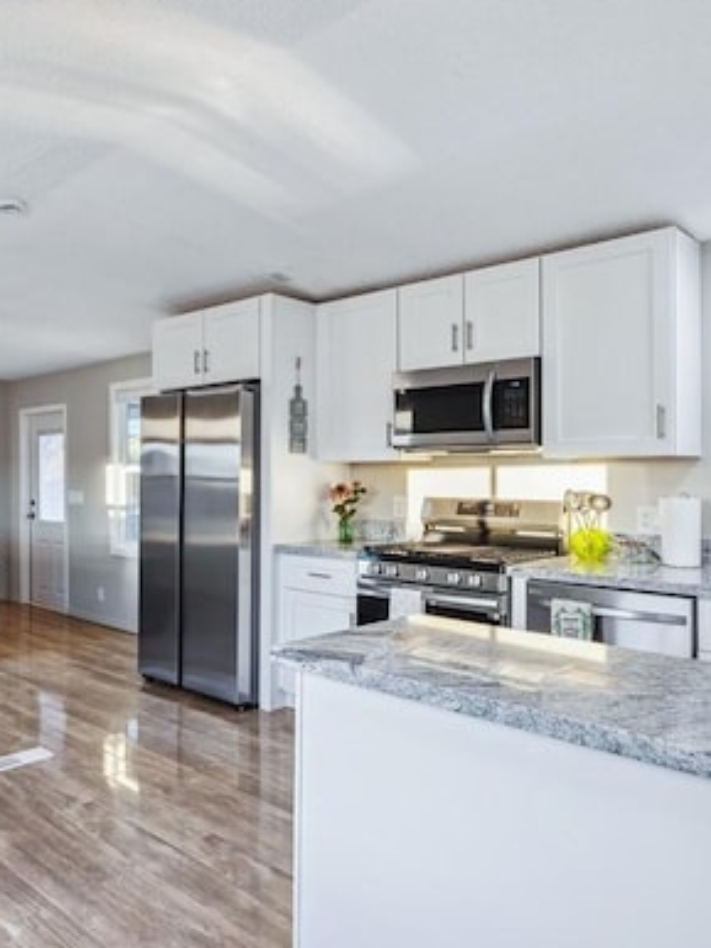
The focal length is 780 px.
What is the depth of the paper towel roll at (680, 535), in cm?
325.0
